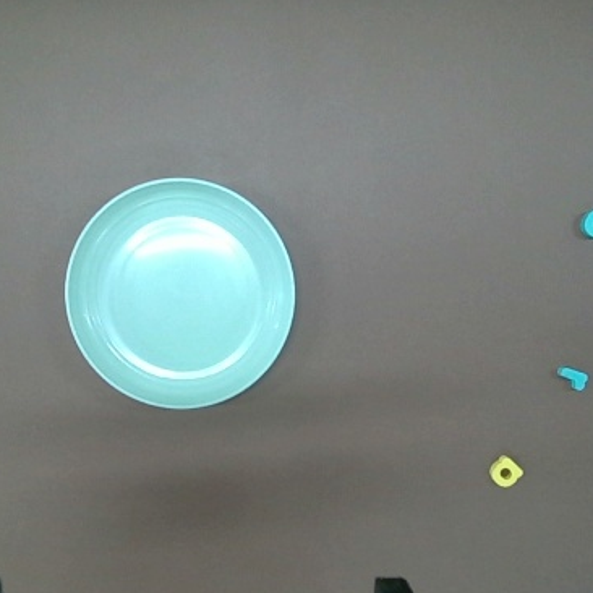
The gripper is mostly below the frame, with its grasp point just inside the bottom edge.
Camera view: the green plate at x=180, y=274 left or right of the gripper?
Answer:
That's left.
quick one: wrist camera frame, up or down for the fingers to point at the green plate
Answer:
Shift up, then it points at the green plate.
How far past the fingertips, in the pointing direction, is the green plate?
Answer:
Around 39.9 cm to go.
